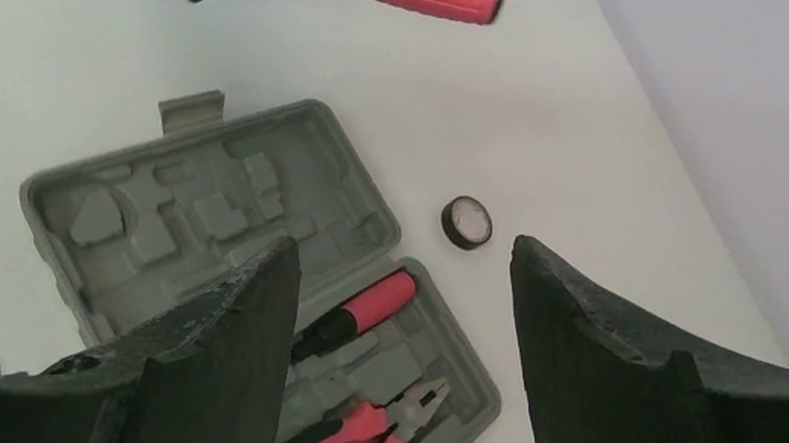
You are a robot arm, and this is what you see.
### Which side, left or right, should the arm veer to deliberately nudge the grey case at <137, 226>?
left

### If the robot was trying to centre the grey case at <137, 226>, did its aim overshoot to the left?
no

